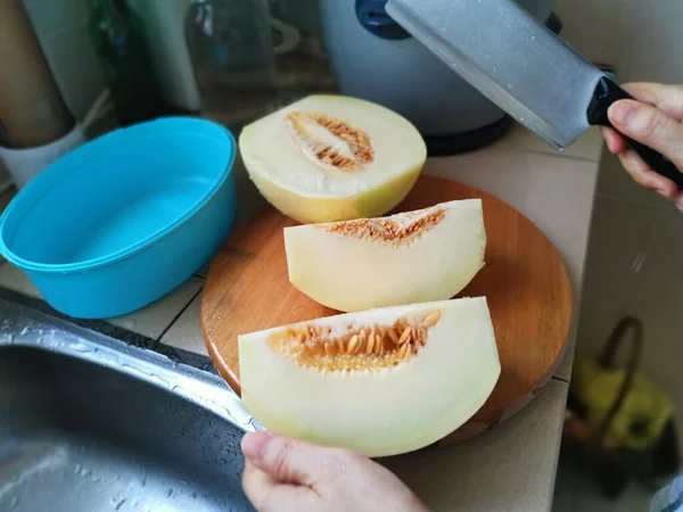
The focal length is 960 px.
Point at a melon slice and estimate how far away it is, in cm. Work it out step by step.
Location: (372, 374)
Edge pixels: (243, 390), (498, 361)
Apparent size = √((498 − 243)² + (390 − 361)²) = 257 px
Actual size ≈ 15.9 cm
Distance from the camera = focal length × actual size ÷ apparent size = 960 × 15.9 ÷ 257 = 59.4 cm
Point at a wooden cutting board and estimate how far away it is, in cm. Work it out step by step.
Location: (502, 282)
Edge pixels: (205, 286), (570, 306)
Apparent size = √((570 − 205)² + (306 − 286)²) = 366 px
Actual size ≈ 27.1 cm
Distance from the camera = focal length × actual size ÷ apparent size = 960 × 27.1 ÷ 366 = 71.1 cm
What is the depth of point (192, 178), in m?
0.843
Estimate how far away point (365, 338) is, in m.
0.629
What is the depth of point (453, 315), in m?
0.618
